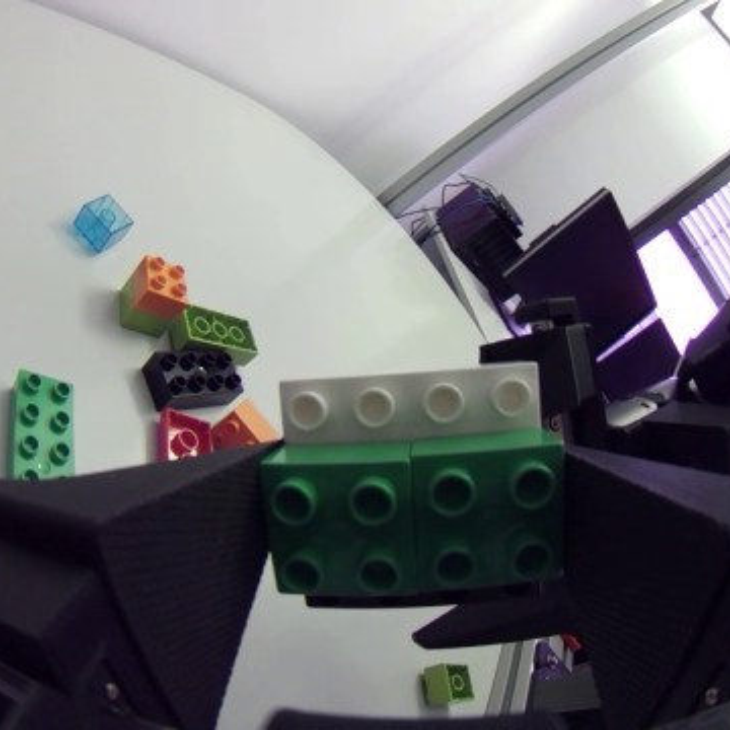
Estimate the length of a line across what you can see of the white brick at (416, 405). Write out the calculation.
Real size ≈ 6.4 cm
Edges: (283, 415), (540, 396)
Apparent size = √((540 - 283)² + (415 - 396)²) = 258 px
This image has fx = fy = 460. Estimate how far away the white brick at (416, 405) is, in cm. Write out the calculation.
Depth = focal length · real size / apparent size = 460 · 6.4 / 258 = 11.4 cm
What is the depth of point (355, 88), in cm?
95.7
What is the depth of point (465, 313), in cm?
111.4
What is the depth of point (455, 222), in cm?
156.5
